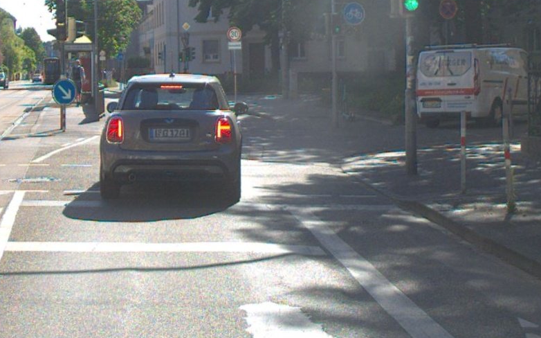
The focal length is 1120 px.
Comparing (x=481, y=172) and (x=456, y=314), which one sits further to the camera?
(x=481, y=172)

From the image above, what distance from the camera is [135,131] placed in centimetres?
1257

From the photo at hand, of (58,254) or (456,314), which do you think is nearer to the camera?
(456,314)

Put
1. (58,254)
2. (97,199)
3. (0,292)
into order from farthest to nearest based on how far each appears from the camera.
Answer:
(97,199) > (58,254) > (0,292)

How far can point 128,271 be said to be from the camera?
8597 mm

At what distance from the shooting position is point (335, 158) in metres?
19.8

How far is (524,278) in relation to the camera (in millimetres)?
8693

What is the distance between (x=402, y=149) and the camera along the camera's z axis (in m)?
21.5

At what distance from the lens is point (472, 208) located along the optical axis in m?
12.1

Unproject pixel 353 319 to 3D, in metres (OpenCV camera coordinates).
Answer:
(0.52, 0.91, 7.26)

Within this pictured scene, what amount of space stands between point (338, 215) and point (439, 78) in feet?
53.8

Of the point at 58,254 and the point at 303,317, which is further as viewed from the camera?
the point at 58,254

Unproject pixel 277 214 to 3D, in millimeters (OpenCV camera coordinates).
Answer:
(73, 463, 12270)

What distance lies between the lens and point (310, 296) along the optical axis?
26.0 ft

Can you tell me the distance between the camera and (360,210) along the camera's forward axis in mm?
12646

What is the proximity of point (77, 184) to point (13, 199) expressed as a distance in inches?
70.4

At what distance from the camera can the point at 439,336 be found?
691cm

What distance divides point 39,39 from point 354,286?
68.5 feet

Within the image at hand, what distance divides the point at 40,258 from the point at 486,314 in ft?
12.0

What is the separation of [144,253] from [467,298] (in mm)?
2792

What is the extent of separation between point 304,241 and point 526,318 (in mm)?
3337

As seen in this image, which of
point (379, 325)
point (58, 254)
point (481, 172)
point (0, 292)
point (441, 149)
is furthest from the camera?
point (441, 149)

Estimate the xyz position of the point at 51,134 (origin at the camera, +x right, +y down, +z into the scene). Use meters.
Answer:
(-5.26, -0.77, 26.57)
